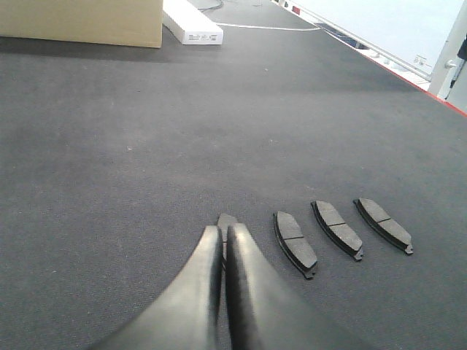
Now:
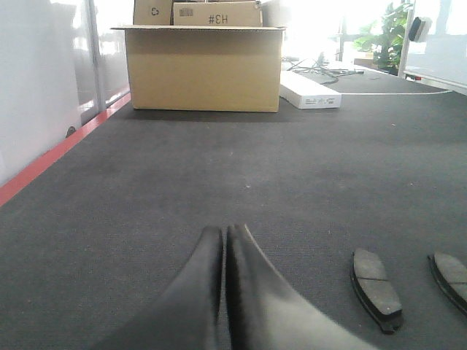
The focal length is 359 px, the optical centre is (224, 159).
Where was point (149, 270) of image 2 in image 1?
[33, 254]
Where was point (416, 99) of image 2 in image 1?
[289, 37]
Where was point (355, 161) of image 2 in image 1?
[229, 115]
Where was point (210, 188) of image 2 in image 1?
[91, 152]
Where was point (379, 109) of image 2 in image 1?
[256, 48]
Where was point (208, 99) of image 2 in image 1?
[83, 29]
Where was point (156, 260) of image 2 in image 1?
[39, 242]
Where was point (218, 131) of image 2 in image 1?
[96, 73]
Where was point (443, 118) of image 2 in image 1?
[307, 62]
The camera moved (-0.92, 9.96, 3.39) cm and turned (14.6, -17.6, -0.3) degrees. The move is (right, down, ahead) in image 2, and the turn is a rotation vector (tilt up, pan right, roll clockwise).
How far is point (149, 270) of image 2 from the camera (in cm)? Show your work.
Match in image 1: (33, 254)
Lens distortion: small
With the camera's turn undone = (33, 254) rotated by (-14.6, 17.6, 0.3) degrees = (146, 344)
Shift in y = 344 − 270 = 74 px
Pixels from centre = 344 − 159 = 185 px
Depth = (focal length × move down − pixels from centre × move ahead) ÷ shift = (359 × 9.96 − 185 × 3.39) ÷ 74 = (3575.64 − 627.15) ÷ 74 = 2948.49 ÷ 74 = 39.8 cm
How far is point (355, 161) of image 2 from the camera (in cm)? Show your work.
Match in image 1: (229, 115)
Lens distortion: small
With the camera's turn undone = (229, 115) rotated by (-14.6, 17.6, 0.3) degrees = (344, 208)
Shift in y = 208 − 161 = 47 px
Pixels from centre = 208 − 159 = 49 px
Depth = (focal length × move down − pixels from centre × move ahead) ÷ shift = (359 × 9.96 − 49 × 3.39) ÷ 47 = (3575.64 − 166.11) ÷ 47 = 3409.53 ÷ 47 = 72.5 cm
